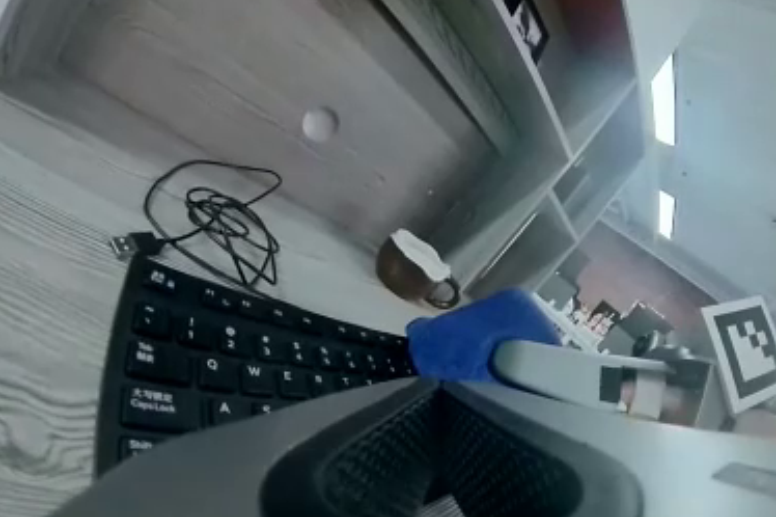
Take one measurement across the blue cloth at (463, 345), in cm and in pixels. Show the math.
Real span ≈ 9.9 cm
Edges: (413, 362), (547, 319)
Span in pixels = sqrt((547 - 413)^2 + (362 - 319)^2) = 141 px
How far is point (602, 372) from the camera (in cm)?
15.3
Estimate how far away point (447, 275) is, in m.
0.443
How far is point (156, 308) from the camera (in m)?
0.105
